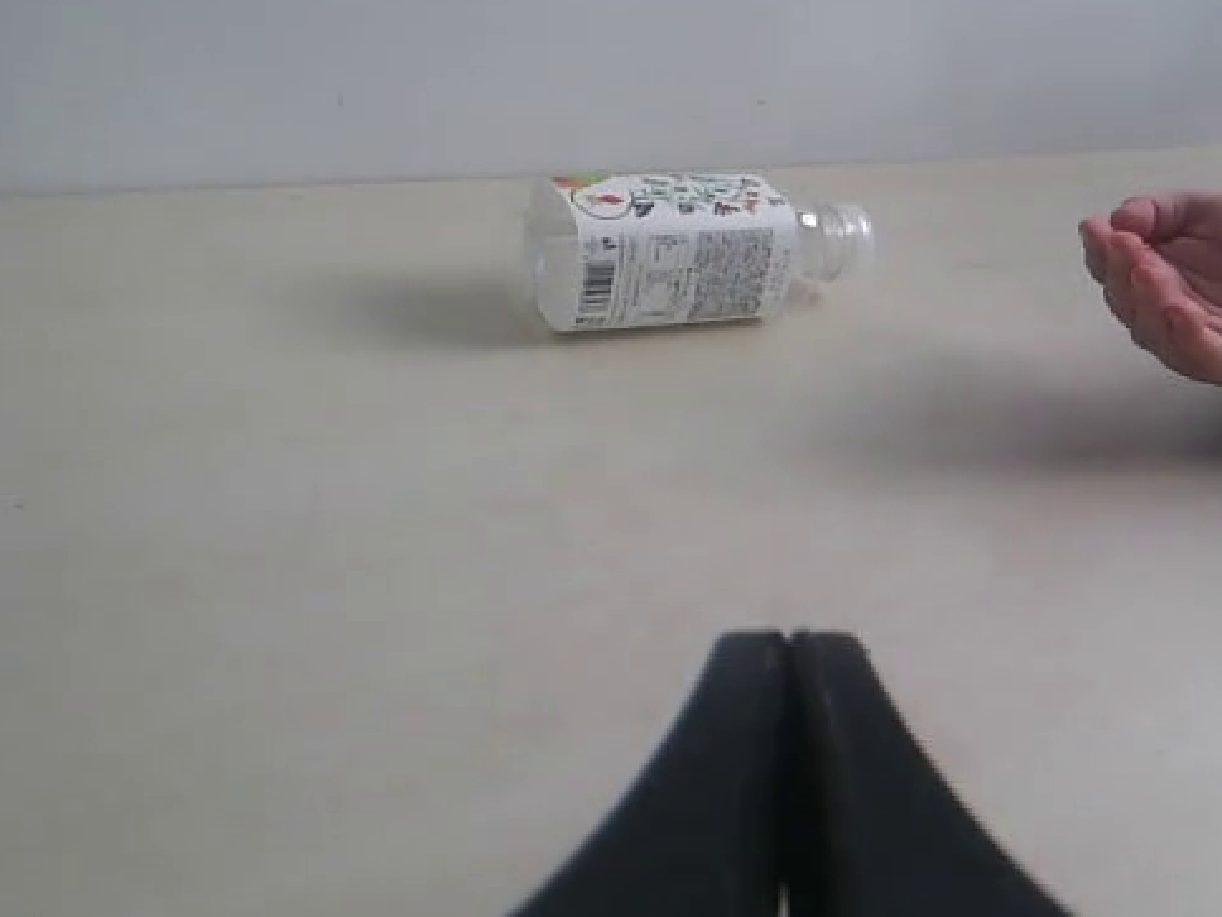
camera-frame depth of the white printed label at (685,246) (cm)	55.7
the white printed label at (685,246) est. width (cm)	6.9
